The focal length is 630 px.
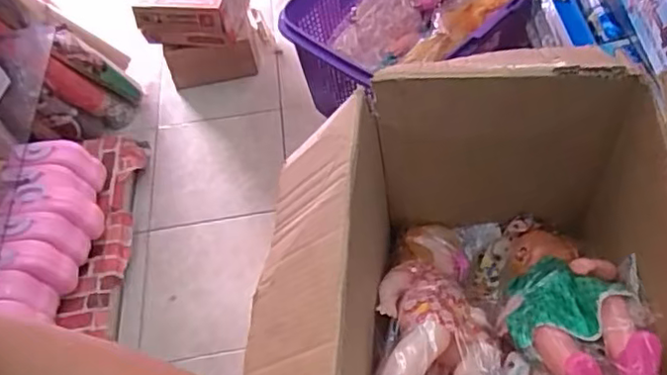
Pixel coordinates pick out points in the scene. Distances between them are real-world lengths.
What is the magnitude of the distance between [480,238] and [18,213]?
3.864 feet

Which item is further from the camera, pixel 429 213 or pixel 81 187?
pixel 81 187

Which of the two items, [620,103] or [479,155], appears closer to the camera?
[620,103]

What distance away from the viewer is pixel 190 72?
203.1 cm

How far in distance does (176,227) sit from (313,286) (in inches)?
51.93

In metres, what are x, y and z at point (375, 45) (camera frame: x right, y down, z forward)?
(0.072, -0.241, 1.052)

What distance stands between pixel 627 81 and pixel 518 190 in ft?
0.699

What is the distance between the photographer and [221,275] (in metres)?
1.697

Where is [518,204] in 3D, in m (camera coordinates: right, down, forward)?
(0.236, 0.022, 0.784)

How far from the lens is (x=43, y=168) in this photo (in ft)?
5.278

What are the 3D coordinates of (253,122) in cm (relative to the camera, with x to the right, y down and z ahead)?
(-24.4, -20.4, 198.3)

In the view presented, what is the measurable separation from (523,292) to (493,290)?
4.20 inches

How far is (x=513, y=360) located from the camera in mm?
660

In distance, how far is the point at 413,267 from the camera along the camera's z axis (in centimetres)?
73.3

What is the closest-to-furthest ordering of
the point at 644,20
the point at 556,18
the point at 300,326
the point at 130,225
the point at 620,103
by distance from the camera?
the point at 300,326, the point at 620,103, the point at 644,20, the point at 556,18, the point at 130,225

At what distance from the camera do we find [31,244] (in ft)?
5.046

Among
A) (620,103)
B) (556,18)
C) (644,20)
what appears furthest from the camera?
(556,18)

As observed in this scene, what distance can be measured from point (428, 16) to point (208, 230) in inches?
38.19

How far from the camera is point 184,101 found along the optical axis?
203.6 centimetres

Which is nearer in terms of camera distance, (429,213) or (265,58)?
(429,213)

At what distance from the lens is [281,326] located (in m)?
0.557

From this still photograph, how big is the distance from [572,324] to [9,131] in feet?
5.240

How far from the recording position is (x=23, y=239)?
5.038 ft
